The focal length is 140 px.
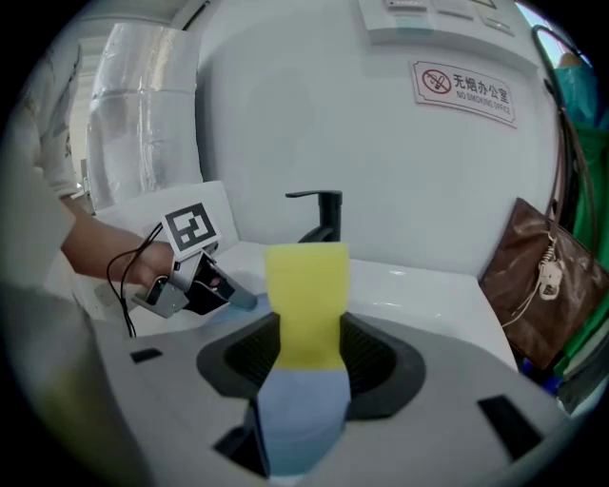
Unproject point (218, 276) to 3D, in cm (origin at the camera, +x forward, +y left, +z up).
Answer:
(18.2, 12.9, -4.7)

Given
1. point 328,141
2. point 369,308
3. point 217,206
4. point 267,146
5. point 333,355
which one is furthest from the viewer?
point 217,206

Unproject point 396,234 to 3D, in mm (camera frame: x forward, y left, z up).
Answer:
(302, -203, 20)

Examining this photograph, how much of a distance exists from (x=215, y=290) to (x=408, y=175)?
0.402 meters

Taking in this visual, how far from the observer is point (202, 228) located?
0.523 feet

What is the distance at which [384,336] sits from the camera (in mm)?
62

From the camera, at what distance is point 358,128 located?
251 millimetres

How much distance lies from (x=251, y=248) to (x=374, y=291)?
0.368m

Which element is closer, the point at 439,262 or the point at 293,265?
the point at 293,265

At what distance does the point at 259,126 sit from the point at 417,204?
1.514 ft

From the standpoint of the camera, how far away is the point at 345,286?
4.12 inches

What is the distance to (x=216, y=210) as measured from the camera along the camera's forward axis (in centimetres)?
42.2

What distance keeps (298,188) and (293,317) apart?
0.335 m

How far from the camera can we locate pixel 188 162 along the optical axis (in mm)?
356

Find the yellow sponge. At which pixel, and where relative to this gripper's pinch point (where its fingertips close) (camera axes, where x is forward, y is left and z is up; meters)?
(304, 295), offset (-0.002, -0.004, 0.014)

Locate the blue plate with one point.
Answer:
(298, 418)

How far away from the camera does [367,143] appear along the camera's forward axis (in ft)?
0.841

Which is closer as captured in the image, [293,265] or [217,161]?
[293,265]

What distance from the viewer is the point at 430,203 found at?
0.798ft
